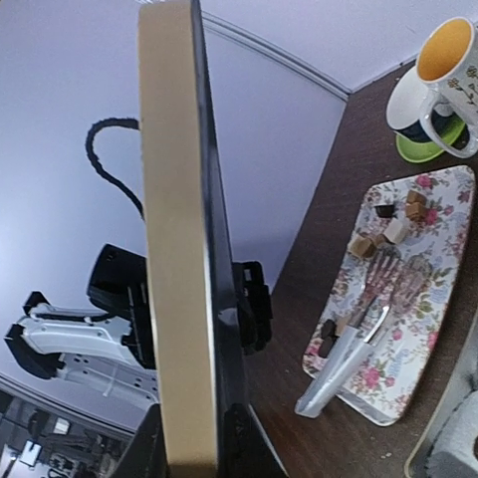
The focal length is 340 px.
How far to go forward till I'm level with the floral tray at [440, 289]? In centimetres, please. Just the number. 17.7
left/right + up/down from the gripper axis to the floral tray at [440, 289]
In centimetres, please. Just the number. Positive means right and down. 25.9, 7.7
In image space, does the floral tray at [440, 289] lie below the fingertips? no
